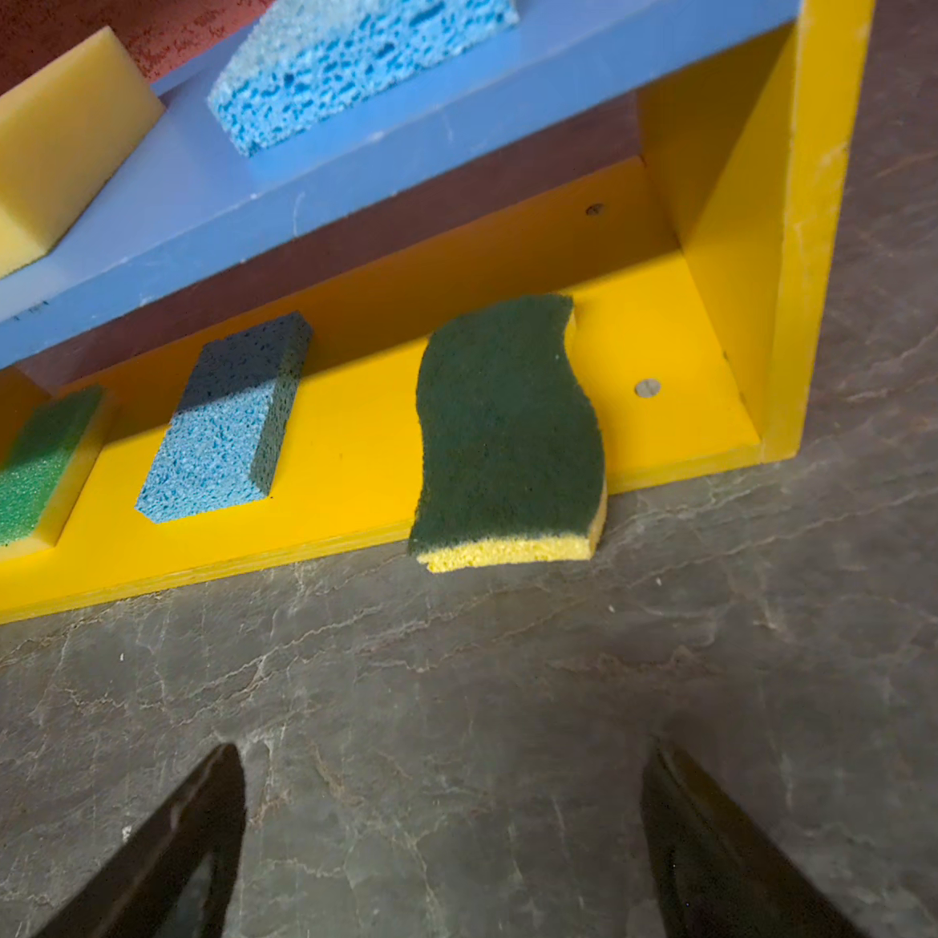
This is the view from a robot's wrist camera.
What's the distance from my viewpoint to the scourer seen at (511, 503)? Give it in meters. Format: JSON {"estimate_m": 0.187}
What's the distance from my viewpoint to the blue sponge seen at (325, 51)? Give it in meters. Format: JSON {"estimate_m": 0.121}
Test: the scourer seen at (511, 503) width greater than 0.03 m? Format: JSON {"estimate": true}
